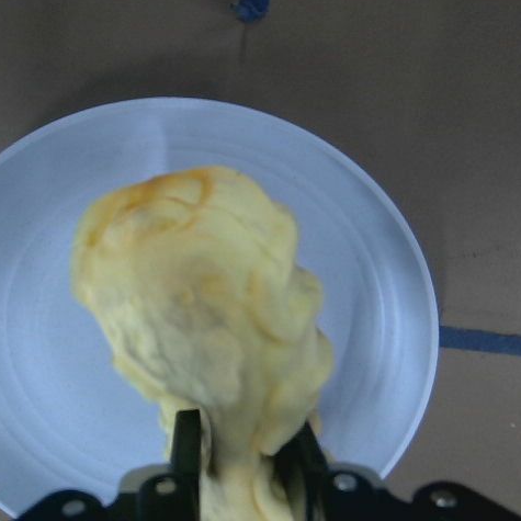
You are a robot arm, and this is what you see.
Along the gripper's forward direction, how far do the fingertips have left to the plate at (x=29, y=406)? About 6.3 cm along the axis.
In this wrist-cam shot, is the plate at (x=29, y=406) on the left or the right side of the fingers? It's left for the plate at (x=29, y=406).
